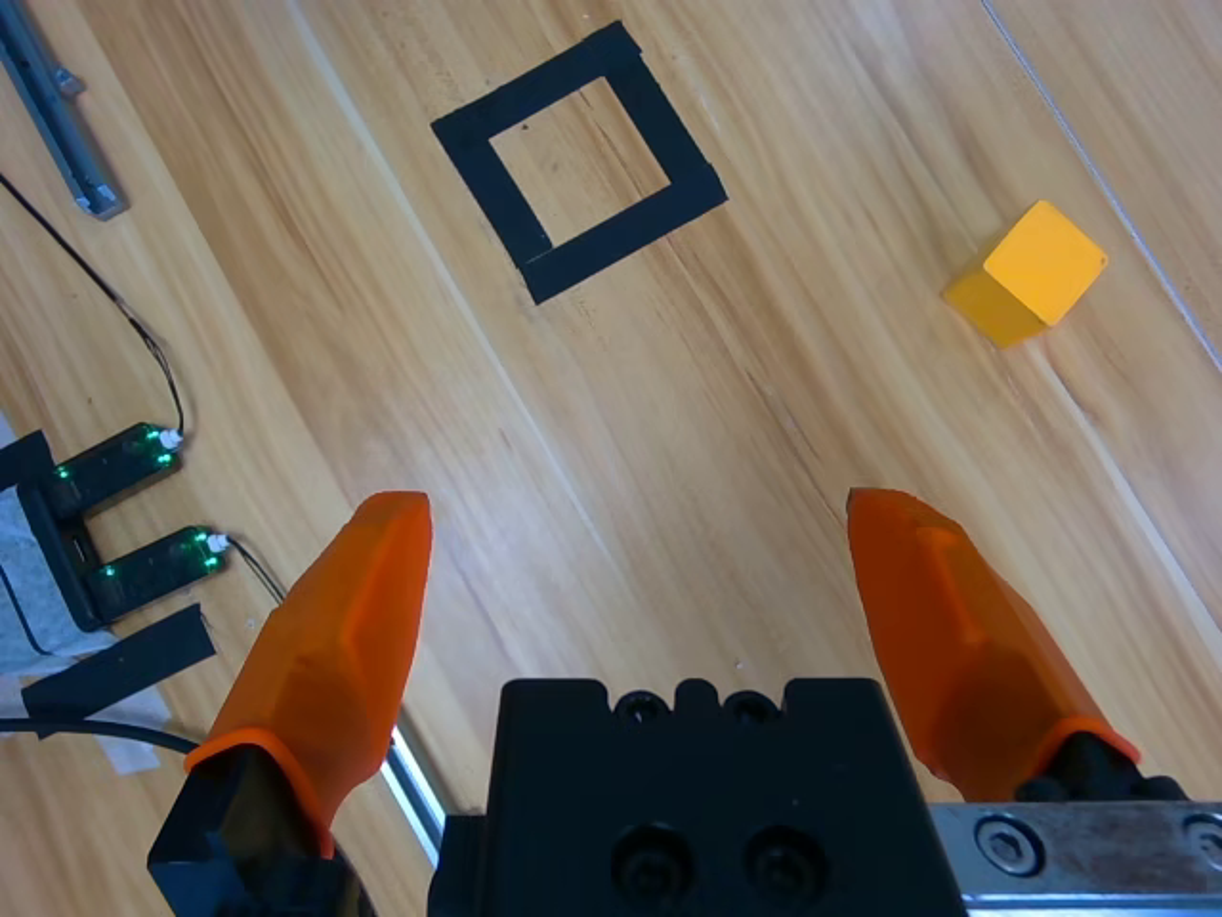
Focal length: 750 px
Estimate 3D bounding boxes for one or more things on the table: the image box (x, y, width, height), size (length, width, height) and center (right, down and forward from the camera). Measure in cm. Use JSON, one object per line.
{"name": "yellow cube", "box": [943, 201, 164, 147], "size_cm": [4.5, 4.0, 4.1], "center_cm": [17.5, -7.6, 32.4]}

